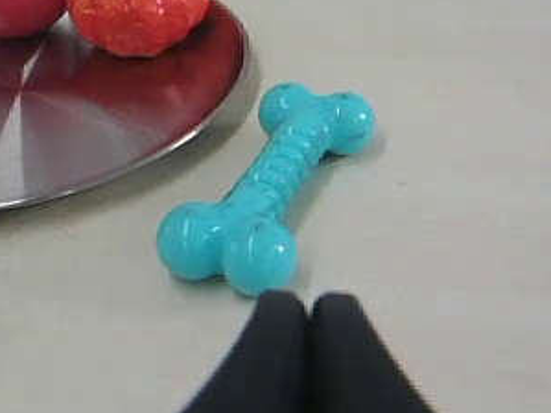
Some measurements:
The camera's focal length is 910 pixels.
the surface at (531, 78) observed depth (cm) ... 50.3
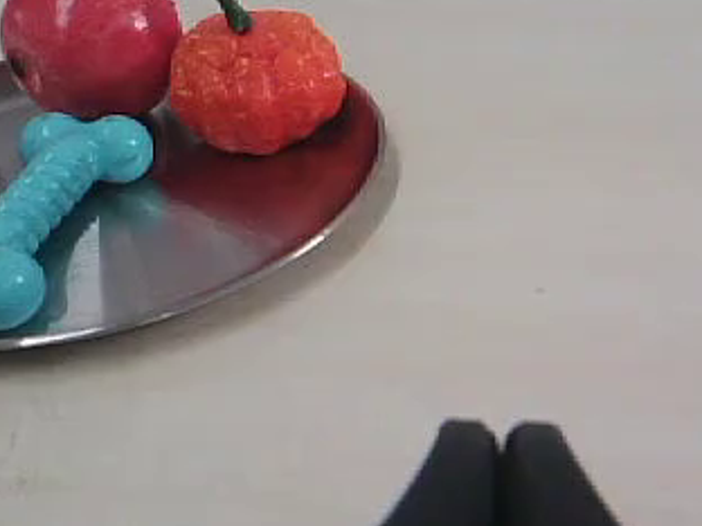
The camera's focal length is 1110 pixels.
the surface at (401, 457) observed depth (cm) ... 36.5
